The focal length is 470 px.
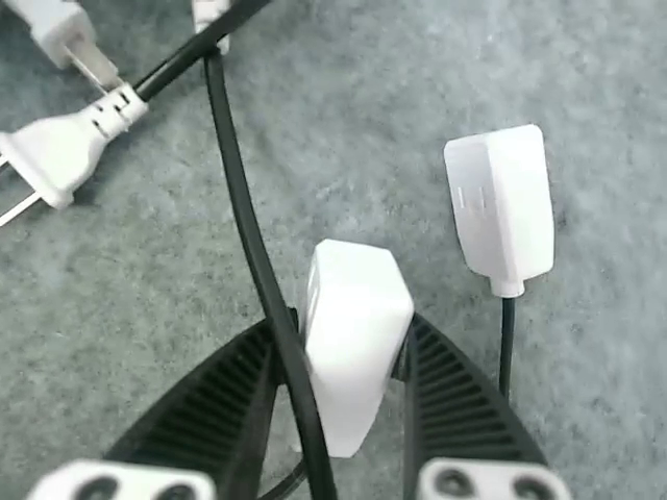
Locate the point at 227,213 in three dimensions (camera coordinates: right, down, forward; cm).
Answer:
(-3.8, -1.2, 15.3)

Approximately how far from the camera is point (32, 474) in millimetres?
143

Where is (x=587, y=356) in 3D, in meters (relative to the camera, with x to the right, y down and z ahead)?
(0.099, 0.043, 0.191)

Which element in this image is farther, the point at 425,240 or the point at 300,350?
the point at 425,240

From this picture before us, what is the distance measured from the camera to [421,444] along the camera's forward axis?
85mm

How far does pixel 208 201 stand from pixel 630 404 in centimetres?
18.9

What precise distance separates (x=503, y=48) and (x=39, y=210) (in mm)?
166

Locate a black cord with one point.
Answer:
[235,186]

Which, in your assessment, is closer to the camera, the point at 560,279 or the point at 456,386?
the point at 456,386

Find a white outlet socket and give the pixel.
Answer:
(354, 286)

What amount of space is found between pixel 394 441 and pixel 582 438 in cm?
8.2

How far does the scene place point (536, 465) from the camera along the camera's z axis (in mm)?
79

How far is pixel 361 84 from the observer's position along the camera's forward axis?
0.529ft

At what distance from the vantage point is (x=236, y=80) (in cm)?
15.1

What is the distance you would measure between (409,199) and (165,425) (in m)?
0.112

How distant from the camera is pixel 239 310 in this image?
156mm

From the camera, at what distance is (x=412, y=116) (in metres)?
0.166

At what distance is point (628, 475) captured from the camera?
0.201m

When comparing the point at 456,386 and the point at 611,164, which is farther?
the point at 611,164
